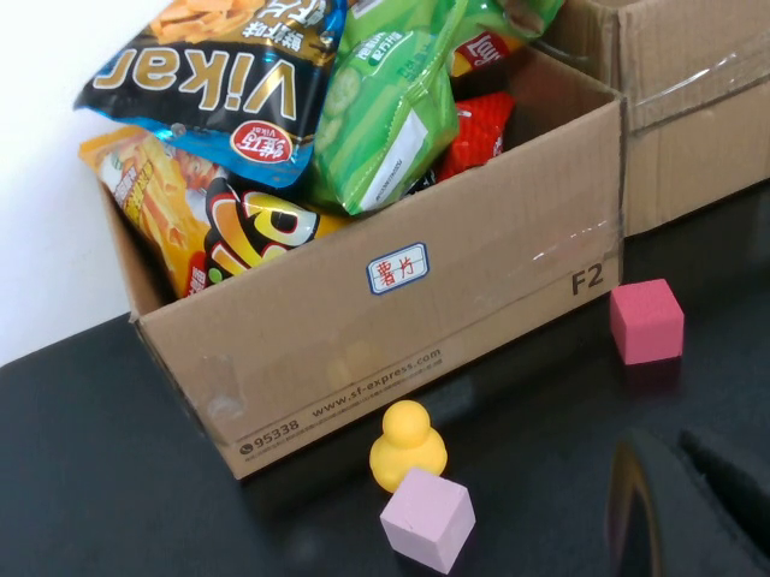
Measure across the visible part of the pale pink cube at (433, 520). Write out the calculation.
Real size ≈ 5.1 cm
Endpoints: (390, 499), (468, 538)
Size in the image = sqrt((468 - 390)^2 + (538 - 499)^2) = 87 px
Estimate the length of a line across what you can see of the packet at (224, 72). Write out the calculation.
Real size ≈ 12.0 cm
Endpoints: (125, 47), (324, 97)
Size in the image = sqrt((324 - 125)^2 + (97 - 47)^2) = 205 px
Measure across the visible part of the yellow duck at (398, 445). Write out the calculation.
Real size ≈ 4.3 cm
Endpoints: (370, 456), (435, 431)
Size in the image = sqrt((435 - 370)^2 + (456 - 431)^2) = 70 px
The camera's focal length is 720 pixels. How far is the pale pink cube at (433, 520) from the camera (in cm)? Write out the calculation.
Depth = focal length * real size / size in the image = 720 * 5.1 / 87 = 42.2 cm
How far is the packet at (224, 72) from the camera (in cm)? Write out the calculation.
Depth = focal length * real size / size in the image = 720 * 12.0 / 205 = 42.1 cm
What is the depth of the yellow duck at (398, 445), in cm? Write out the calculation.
Depth = focal length * real size / size in the image = 720 * 4.3 / 70 = 44.2 cm
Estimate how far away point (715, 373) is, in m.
0.470
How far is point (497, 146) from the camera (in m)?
0.493
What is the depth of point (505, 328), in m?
0.512
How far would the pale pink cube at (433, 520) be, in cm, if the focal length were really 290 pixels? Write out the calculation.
Depth = focal length * real size / size in the image = 290 * 5.1 / 87 = 17.0 cm
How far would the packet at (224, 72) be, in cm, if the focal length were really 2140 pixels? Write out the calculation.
Depth = focal length * real size / size in the image = 2140 * 12.0 / 205 = 125.3 cm
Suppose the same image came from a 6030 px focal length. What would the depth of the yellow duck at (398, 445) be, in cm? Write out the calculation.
Depth = focal length * real size / size in the image = 6030 * 4.3 / 70 = 370.4 cm
